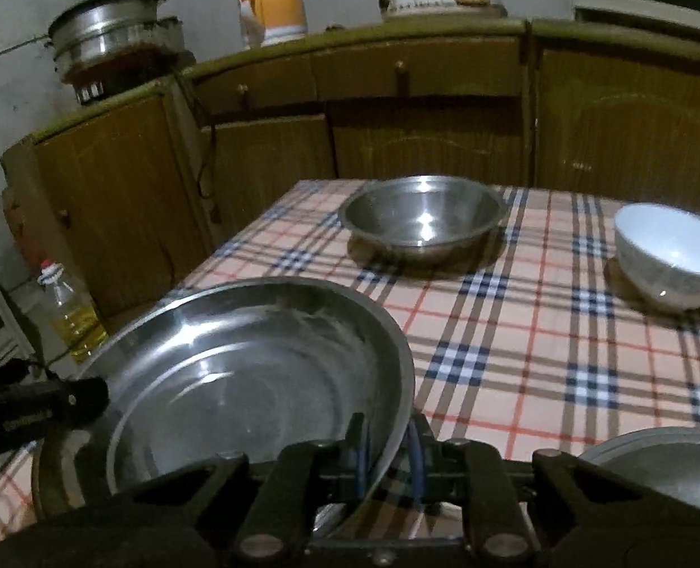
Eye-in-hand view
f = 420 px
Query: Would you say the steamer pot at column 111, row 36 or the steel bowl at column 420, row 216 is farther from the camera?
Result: The steamer pot
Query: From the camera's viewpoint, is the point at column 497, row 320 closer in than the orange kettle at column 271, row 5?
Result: Yes
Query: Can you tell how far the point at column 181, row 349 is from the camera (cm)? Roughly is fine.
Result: Approx. 23 cm
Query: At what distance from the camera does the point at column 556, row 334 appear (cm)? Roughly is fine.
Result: Approx. 30 cm
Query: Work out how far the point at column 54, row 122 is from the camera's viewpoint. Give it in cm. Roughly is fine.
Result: Approx. 81 cm
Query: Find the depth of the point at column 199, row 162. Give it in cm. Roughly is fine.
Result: Approx. 98 cm
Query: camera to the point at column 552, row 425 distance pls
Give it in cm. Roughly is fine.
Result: Approx. 23 cm
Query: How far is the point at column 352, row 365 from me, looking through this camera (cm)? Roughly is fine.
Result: Approx. 20 cm
